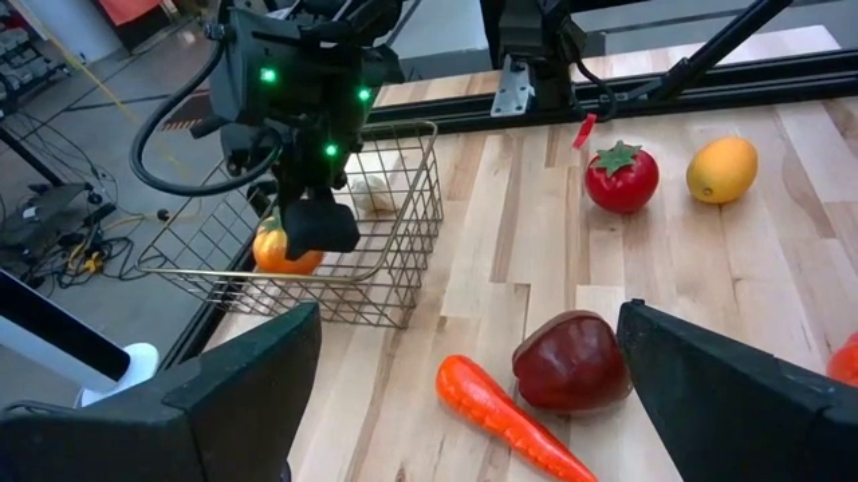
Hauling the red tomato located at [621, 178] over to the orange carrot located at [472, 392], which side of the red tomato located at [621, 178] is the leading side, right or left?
left
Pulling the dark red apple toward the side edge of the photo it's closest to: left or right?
right
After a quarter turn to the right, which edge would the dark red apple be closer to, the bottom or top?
bottom
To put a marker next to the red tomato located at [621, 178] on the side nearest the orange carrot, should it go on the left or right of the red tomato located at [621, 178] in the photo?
left
